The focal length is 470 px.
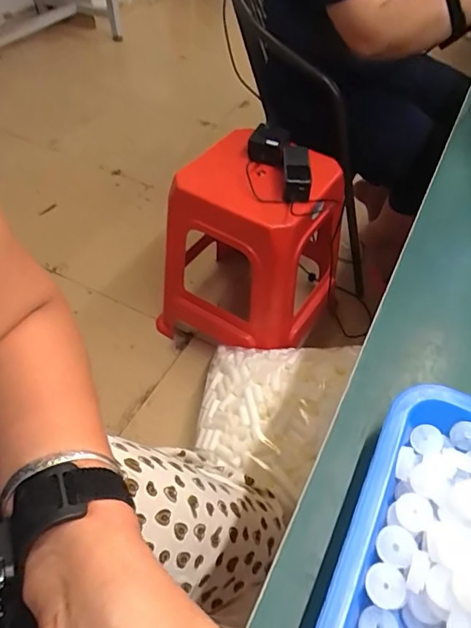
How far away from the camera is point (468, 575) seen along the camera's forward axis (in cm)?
24.7

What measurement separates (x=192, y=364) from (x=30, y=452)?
993 millimetres

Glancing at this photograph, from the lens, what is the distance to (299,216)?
2.962 feet

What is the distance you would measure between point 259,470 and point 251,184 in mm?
585

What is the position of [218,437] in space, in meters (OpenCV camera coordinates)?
(-0.034, 0.249, 0.961)

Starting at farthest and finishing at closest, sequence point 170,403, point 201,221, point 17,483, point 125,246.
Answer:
point 125,246 > point 170,403 > point 201,221 > point 17,483

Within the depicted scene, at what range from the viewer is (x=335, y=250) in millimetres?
1228

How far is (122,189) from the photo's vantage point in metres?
1.891

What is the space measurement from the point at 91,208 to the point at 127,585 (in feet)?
6.768

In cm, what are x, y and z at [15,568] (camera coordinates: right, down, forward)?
(-10.3, 11.9, 22.7)

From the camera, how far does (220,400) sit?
1.009 meters

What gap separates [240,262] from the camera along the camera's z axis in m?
1.566

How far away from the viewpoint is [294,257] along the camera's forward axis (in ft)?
3.262

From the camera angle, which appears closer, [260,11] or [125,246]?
[260,11]

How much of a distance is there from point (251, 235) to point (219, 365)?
0.317 meters

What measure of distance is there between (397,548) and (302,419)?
0.650m

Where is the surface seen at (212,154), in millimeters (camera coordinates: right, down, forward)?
(-52, -360, 1057)

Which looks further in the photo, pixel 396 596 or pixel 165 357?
pixel 165 357

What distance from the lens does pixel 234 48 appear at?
3.988 ft

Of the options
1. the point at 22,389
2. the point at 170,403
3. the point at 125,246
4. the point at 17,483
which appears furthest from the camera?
the point at 125,246

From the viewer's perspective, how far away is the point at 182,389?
4.007ft

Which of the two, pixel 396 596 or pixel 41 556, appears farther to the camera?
pixel 396 596

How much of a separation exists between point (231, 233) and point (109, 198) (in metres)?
1.146
